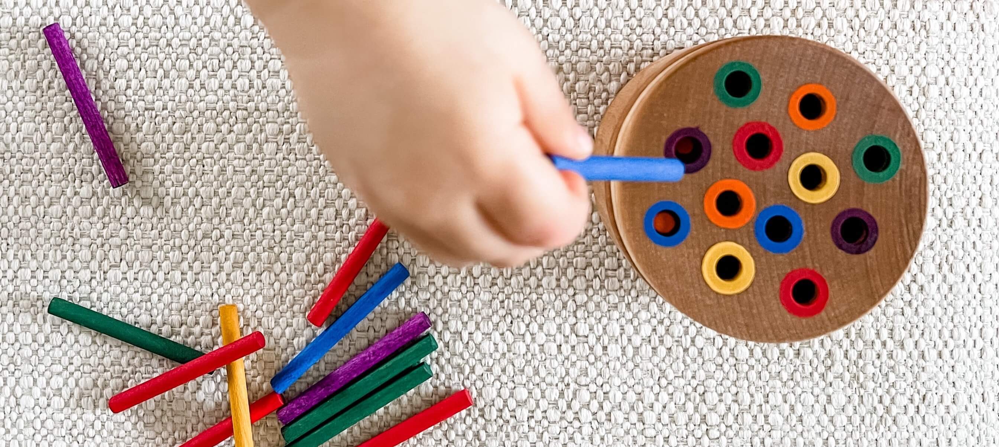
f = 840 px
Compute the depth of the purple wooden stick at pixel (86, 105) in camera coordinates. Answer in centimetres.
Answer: about 26.1 cm
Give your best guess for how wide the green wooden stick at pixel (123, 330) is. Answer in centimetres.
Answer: about 0.5 cm
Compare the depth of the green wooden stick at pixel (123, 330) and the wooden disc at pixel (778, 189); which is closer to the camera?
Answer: the wooden disc
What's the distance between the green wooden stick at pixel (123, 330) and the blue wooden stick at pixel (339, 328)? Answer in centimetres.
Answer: about 6.8 cm
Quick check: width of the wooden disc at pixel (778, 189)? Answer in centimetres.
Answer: about 8.4 cm
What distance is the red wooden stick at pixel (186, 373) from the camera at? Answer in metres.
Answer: about 0.253 m
